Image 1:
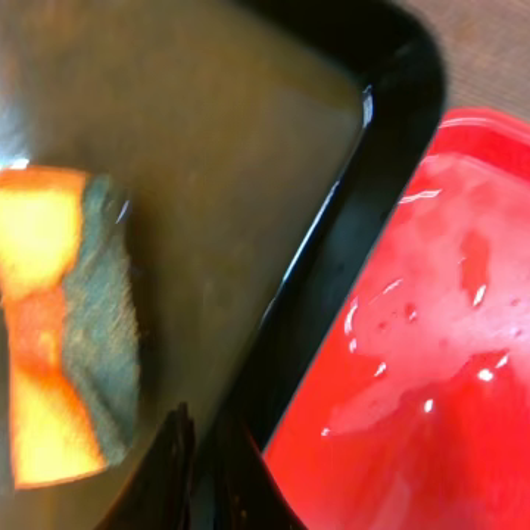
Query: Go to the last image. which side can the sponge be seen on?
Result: Left.
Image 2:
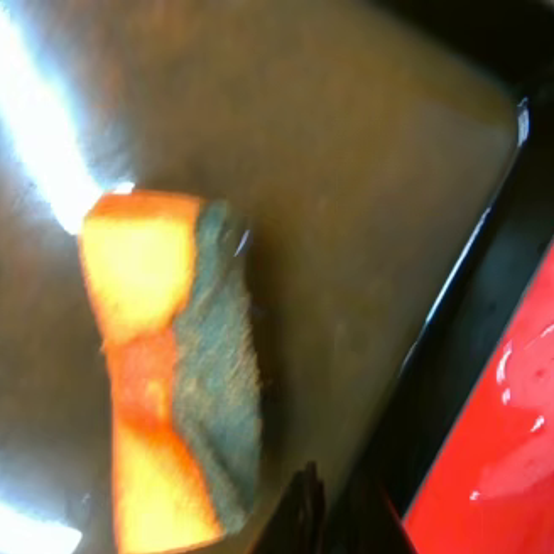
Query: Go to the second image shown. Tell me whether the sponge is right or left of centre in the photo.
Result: Left.
